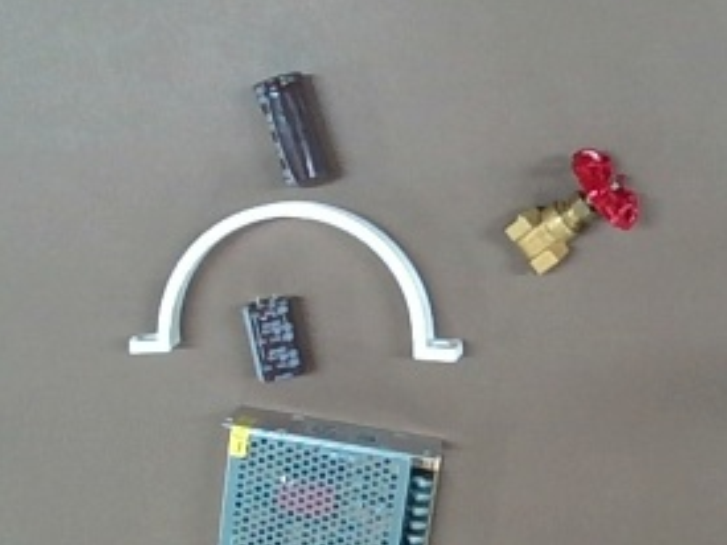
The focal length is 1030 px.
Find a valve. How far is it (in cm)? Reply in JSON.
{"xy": [543, 228], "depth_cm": 59.0}
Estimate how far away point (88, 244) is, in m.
0.627
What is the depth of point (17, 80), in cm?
60.9
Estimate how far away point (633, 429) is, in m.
0.634
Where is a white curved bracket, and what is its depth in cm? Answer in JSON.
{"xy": [424, 347], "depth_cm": 60.7}
